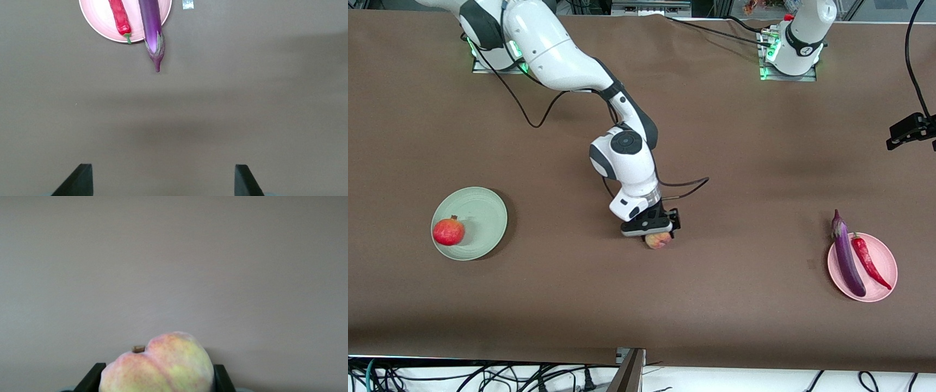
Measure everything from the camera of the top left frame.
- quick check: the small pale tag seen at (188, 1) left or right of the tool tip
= right
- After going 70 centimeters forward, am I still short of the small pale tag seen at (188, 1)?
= no
